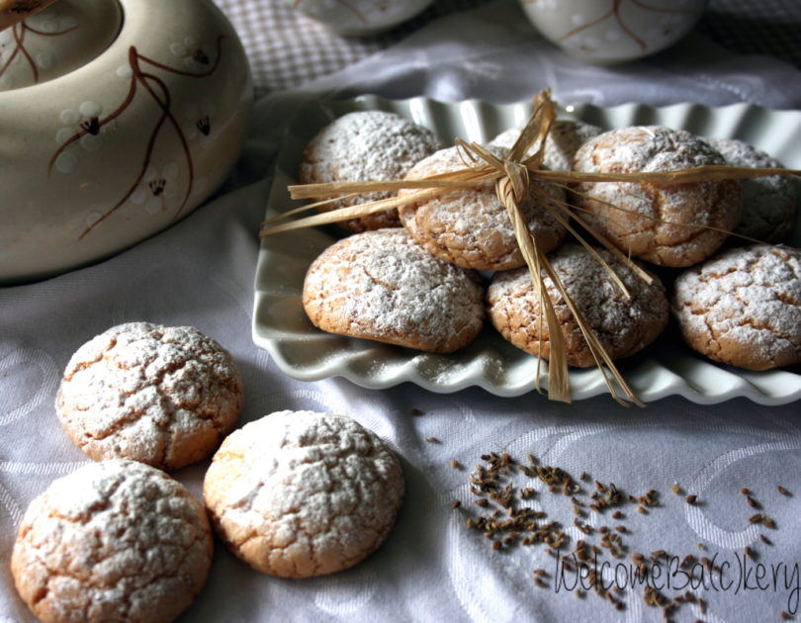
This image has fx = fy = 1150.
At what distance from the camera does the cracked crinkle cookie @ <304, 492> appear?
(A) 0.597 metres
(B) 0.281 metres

(B) 0.281 metres

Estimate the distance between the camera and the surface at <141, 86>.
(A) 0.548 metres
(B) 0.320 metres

(B) 0.320 metres

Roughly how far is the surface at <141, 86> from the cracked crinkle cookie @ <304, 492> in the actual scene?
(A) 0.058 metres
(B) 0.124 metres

(B) 0.124 metres

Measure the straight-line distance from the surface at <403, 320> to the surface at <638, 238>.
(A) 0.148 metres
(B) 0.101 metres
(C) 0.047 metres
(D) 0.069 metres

(D) 0.069 metres

